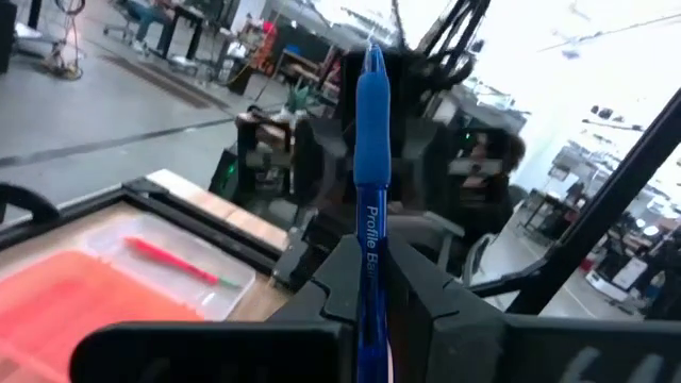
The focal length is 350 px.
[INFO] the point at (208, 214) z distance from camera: 0.71 m
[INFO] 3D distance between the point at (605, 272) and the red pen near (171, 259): 6.43 m
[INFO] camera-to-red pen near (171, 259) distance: 0.55 m
